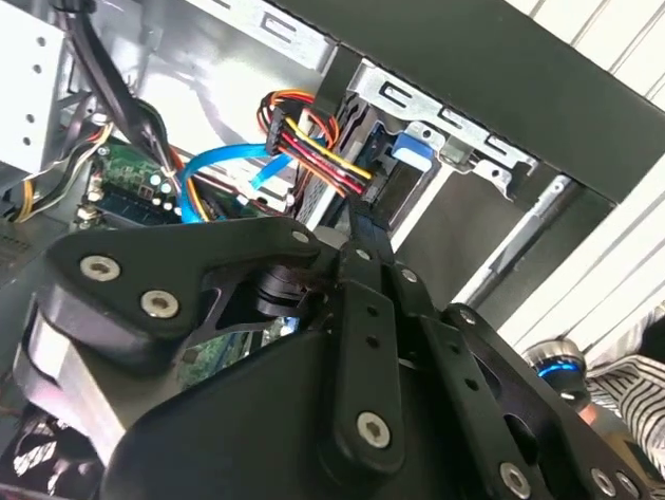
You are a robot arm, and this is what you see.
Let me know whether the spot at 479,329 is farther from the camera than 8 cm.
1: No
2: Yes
2
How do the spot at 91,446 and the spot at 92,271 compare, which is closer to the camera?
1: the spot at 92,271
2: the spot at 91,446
1
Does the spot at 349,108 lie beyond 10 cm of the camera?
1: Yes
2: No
1
